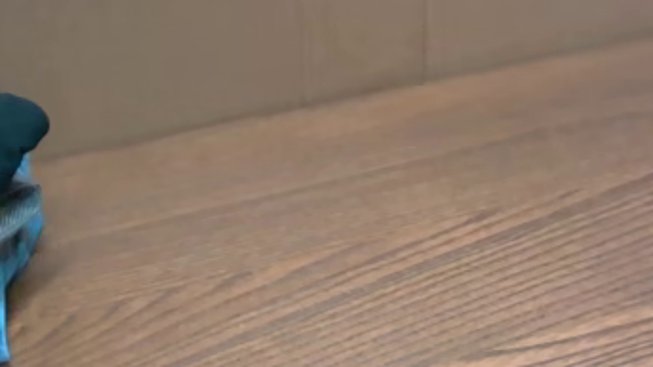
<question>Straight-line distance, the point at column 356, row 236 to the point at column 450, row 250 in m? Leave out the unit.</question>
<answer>0.063</answer>
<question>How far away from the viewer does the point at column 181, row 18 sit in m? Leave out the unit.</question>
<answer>0.564</answer>
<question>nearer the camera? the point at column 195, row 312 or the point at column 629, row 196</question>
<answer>point at column 195, row 312</answer>
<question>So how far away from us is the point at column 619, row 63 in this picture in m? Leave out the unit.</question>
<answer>0.725</answer>
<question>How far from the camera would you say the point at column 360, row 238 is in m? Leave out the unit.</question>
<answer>0.442</answer>
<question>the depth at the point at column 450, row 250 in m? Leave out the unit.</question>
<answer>0.427</answer>
